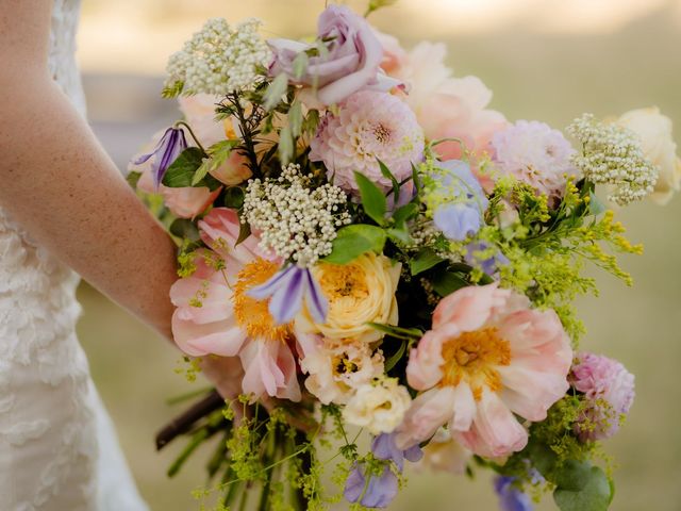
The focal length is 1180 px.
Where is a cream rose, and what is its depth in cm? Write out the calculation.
Location: (355, 298)
Endpoints: (306, 332), (397, 263)
Size in pixels = sqrt((397 - 306)**2 + (332 - 263)**2) = 114 px
Physical size ~ 7.1 cm
Depth = focal length * physical size / size in pixels = 1180 * 7.1 / 114 = 73.5 cm
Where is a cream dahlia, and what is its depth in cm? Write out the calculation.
Location: (368, 139)
Endpoints: (310, 154), (419, 127)
Size in pixels = sqrt((419 - 310)**2 + (154 - 127)**2) = 112 px
Physical size ~ 7.2 cm
Depth = focal length * physical size / size in pixels = 1180 * 7.2 / 112 = 75.9 cm
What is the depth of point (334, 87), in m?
0.708
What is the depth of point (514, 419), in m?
0.735
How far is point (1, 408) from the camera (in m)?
0.824
